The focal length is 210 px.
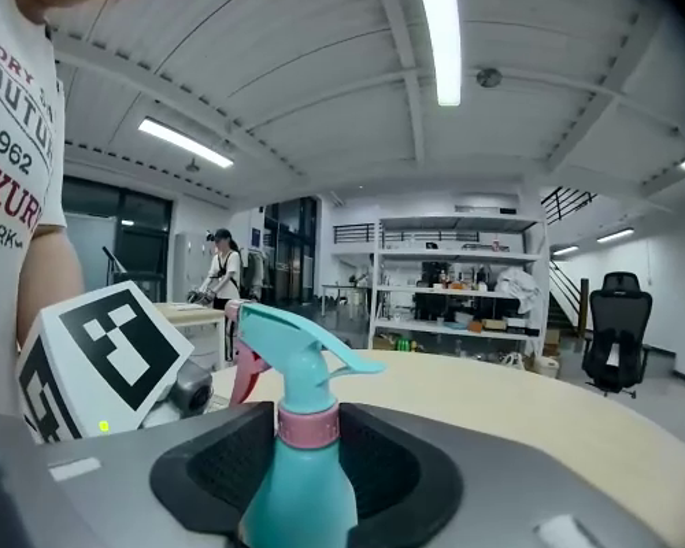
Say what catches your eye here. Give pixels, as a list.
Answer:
- bottle (296,518)

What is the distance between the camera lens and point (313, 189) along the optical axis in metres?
3.43

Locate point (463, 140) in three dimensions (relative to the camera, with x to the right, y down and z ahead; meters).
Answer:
(1.570, -1.702, 2.337)

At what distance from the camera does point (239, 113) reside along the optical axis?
185.8 cm

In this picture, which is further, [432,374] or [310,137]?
[310,137]

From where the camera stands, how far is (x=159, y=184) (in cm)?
259.0

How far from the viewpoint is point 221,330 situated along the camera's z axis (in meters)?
1.37

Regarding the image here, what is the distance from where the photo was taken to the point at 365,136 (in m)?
2.46

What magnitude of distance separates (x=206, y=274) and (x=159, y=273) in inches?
40.21

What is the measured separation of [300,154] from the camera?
280.7cm

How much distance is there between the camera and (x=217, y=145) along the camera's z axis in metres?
2.28

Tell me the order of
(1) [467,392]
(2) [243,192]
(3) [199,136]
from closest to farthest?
(1) [467,392], (3) [199,136], (2) [243,192]

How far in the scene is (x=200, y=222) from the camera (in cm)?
349.0

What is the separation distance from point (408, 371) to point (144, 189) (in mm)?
4408

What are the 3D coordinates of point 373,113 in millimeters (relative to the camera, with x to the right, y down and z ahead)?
(390, -1774, 2062)

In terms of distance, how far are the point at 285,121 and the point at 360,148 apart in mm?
1067

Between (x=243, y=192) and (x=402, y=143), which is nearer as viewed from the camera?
(x=402, y=143)

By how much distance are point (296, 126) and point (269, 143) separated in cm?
49.6
